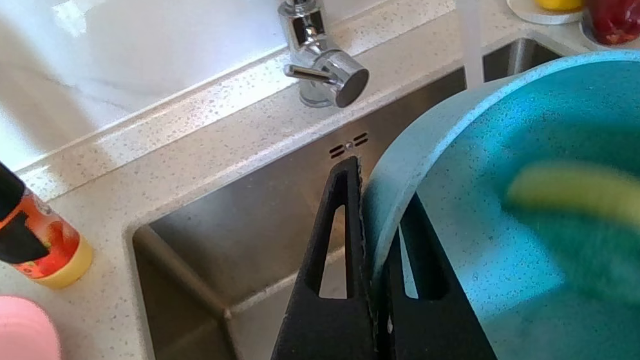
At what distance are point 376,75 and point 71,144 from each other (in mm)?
337

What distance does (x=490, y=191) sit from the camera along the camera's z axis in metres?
0.170

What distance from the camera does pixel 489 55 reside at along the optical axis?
480mm

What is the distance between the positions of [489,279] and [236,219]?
329 mm

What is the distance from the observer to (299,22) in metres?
0.411

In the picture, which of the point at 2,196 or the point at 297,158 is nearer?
the point at 2,196

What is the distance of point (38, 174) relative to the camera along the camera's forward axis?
1.412 ft

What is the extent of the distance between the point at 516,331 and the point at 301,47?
33.6cm

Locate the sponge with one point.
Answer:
(619,230)

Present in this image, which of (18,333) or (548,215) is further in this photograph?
(18,333)

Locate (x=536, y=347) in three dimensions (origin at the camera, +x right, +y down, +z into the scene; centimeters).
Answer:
(8.6, 6.7, 16.1)

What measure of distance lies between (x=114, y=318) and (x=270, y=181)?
19.7 centimetres

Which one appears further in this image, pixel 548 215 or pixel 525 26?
pixel 525 26

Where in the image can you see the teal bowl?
[554,211]

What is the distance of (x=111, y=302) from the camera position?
34.7 cm

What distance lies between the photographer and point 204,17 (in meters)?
0.425

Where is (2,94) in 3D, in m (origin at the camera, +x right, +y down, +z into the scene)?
(-0.297, -0.080, 0.386)

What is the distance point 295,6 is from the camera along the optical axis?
0.411m

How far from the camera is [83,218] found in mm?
420
